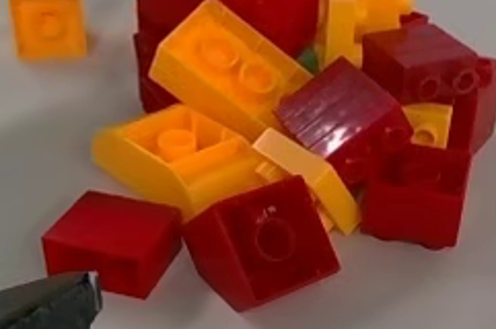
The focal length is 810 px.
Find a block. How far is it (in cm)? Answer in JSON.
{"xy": [118, 237], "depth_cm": 22.9}
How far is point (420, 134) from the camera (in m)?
0.268
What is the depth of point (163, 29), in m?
0.299
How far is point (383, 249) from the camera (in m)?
0.264
